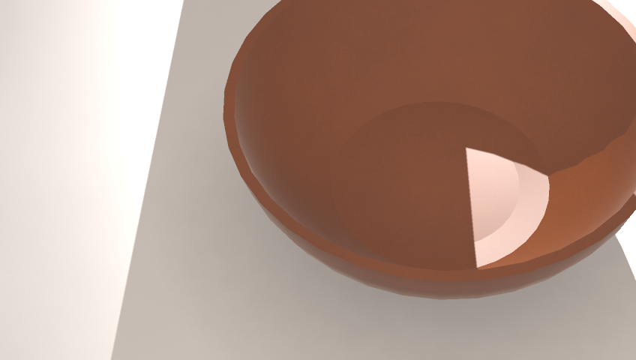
> 70 cm — is the point at (262, 139) closer than that to the camera? Format: JSON
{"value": true}
> What distance separates the point at (119, 178) from the camera (centimeters)? Format: JSON
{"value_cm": 36.0}
> Tell me how far into the scene the point at (319, 148) sits, measured from the camera. I need it in centimeters. Format: JSON
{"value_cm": 35.3}
> At what distance from the camera does the bowl located at (439, 136) appear (centimeters)? Format: JSON
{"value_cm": 35.9}
> What depth would a depth sensor at the camera report for the point at (445, 235) (centimeters)? Format: JSON
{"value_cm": 33.7}
> Please give distance of the bowl located at (439, 136) from the point at (310, 171). I need it in centimeters. Format: JSON
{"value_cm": 4.1}
